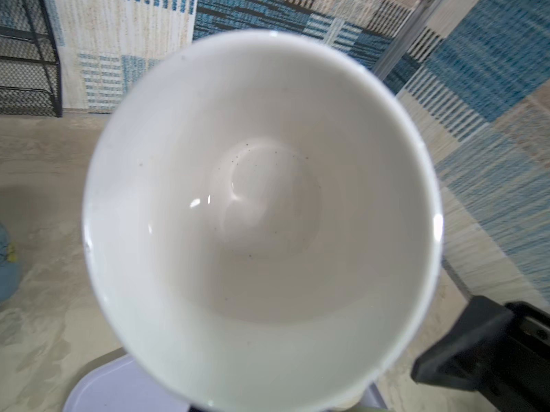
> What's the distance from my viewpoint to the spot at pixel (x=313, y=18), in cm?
Around 52.2 cm.
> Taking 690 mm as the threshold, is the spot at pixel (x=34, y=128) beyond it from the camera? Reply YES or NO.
NO
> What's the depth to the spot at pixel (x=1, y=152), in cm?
It's about 30.8 cm away.
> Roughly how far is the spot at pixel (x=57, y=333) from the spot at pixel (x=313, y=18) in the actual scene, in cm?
~69.5 cm
